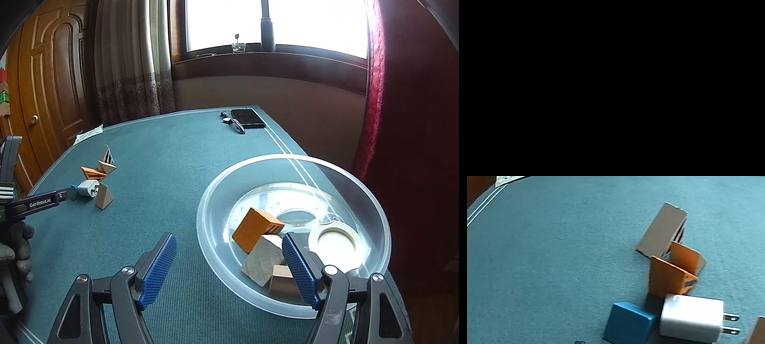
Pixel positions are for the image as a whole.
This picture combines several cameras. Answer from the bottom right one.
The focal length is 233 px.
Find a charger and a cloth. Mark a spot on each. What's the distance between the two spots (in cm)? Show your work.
Charger: at (692, 319), depth ≈ 15.4 cm
Cloth: at (494, 293), depth ≈ 18.9 cm
Difference in the image plane ≈ 17.6 cm
Depth difference = 18.9 - 15.4 = 3.5 cm
Distance = √(difference in the image plane² + depth difference²) = √(17.6² + 3.5²) = 17.9 cm
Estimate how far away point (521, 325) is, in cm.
16.8
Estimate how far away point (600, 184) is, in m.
0.361
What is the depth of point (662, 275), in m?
0.174
